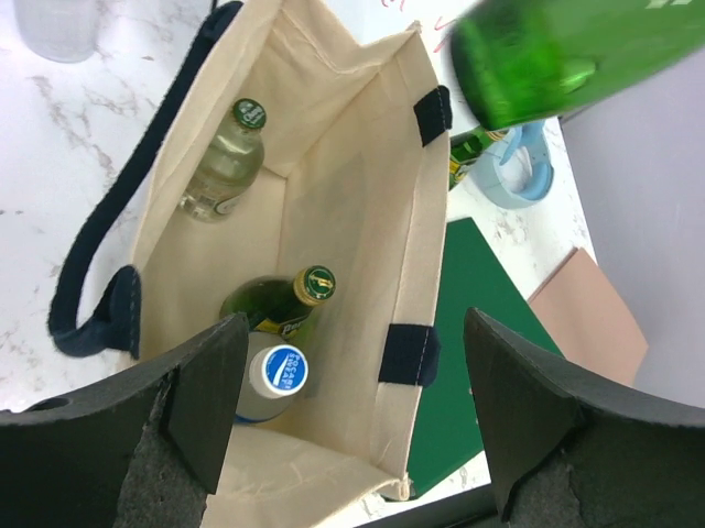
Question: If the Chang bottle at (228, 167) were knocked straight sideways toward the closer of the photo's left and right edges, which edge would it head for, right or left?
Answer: left

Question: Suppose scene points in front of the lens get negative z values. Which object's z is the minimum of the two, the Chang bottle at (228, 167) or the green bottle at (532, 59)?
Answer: the Chang bottle

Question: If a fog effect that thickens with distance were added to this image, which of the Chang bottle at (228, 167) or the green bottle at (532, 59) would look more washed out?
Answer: the Chang bottle

